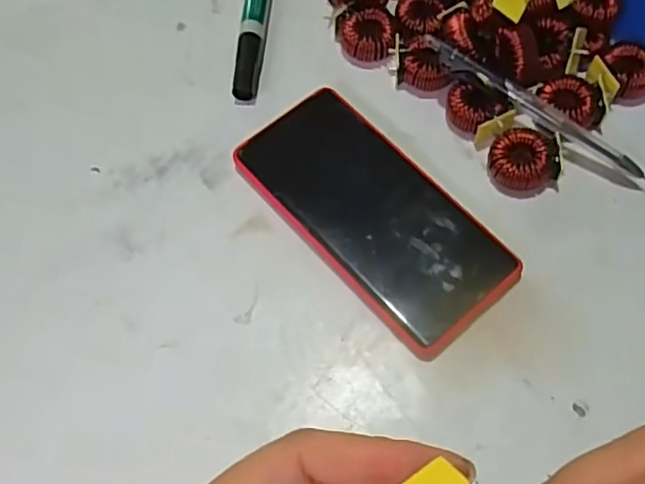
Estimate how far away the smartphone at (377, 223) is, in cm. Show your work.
Opposite edges: (282, 115), (478, 316)
Physical span parallel to the image plane ~ 15.9 cm
Span in the image = sqrt((478 - 282)**2 + (316 - 115)**2) = 281 px
Focal length ~ 590 px
Depth = focal length * physical span / span in the image = 590 * 15.9 / 281 = 33.4 cm
